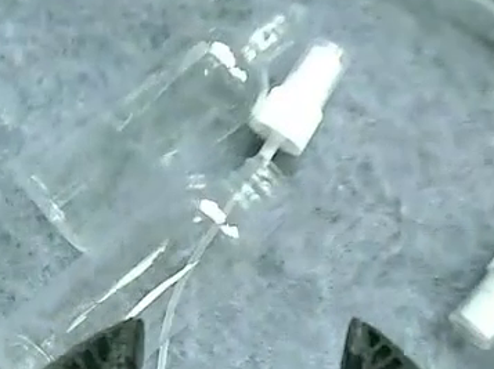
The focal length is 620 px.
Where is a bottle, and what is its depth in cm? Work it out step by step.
Pixel: (110, 173)
Endpoints: (45, 217), (288, 50)
Apparent span = sqrt((288 - 45)^2 + (217 - 50)^2) = 295 px
Physical span ≈ 12.0 cm
Distance = focal length * physical span / apparent span = 620 * 12.0 / 295 = 25.2 cm
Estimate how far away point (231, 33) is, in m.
0.259
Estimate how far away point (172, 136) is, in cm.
25.1
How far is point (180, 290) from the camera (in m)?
0.240
